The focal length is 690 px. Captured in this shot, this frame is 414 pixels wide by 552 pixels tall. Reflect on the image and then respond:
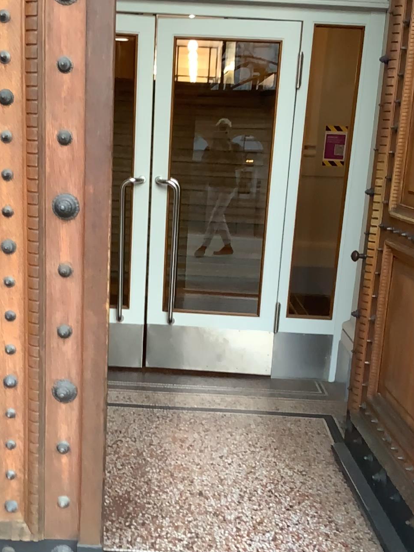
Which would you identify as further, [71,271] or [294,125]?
[294,125]

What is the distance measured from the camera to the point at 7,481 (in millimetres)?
2154

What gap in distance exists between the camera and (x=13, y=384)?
209cm

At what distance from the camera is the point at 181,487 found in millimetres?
3058

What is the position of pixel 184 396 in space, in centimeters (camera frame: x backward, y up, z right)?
(-409, -72, -13)

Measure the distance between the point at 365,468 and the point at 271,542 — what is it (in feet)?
1.80

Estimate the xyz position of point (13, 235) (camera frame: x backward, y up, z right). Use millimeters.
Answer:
(-1995, 118, -564)

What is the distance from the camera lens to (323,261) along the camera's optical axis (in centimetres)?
440

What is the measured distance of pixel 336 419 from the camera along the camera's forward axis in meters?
3.75

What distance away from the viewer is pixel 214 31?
4.10m

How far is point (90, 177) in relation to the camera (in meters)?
1.91

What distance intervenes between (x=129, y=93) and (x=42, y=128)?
2414mm

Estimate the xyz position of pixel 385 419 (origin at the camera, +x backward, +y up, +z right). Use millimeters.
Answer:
(-2944, -613, 759)

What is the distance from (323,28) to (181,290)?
180 centimetres

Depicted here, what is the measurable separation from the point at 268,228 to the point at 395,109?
147 cm

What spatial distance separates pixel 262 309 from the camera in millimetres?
4448

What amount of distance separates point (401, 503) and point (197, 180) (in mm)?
2340

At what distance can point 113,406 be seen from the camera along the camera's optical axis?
3.85 metres

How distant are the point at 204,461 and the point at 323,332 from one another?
1.50 metres
